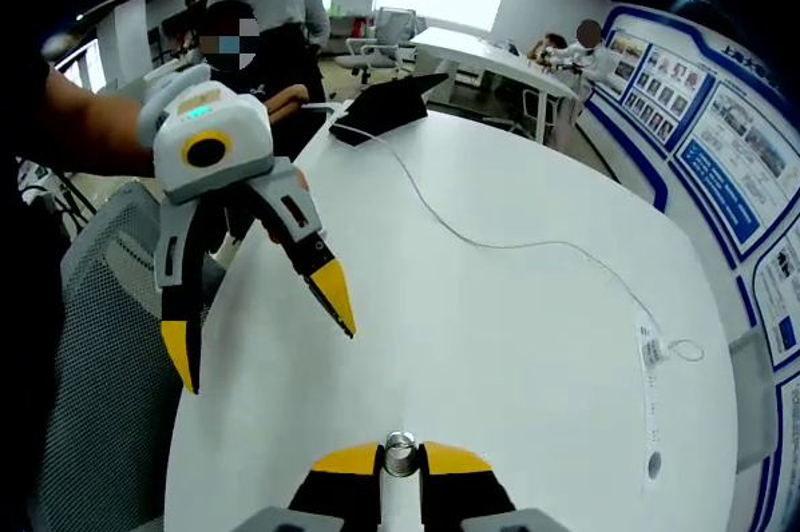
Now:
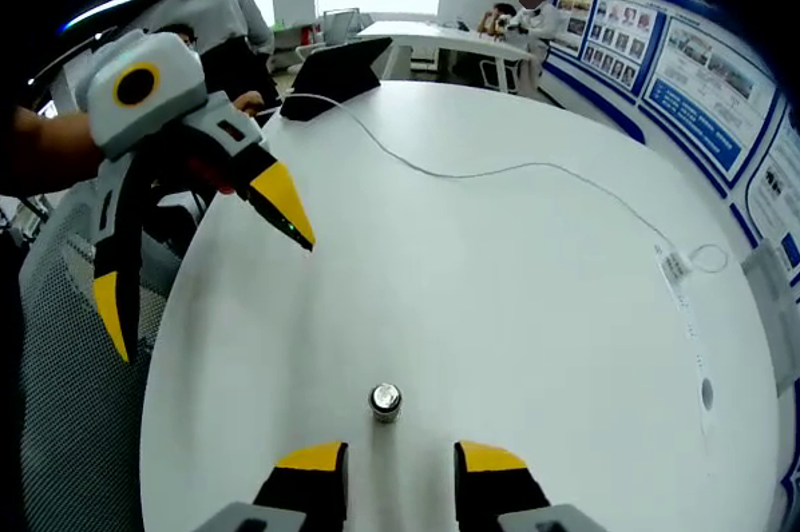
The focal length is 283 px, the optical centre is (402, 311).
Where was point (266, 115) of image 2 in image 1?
[310, 112]
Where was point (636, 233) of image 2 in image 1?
[626, 316]
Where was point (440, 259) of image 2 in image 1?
[451, 326]
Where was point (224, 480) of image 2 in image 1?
[248, 477]
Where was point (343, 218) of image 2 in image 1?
[376, 269]
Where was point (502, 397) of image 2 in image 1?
[476, 446]
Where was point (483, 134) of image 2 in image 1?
[513, 196]
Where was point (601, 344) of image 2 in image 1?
[565, 416]
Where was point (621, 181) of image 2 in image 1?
[628, 259]
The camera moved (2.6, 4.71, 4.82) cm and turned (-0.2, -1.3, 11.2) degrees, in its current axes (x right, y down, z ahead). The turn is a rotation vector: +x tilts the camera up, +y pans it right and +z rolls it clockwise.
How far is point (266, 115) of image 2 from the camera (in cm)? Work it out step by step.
In image 1: (310, 112)
Lens distortion: too large to triangulate
Depth by eye ≈ 77.2 cm
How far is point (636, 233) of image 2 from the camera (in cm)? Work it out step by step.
In image 1: (626, 316)
Lens distortion: too large to triangulate
Depth by eye ≈ 27.9 cm
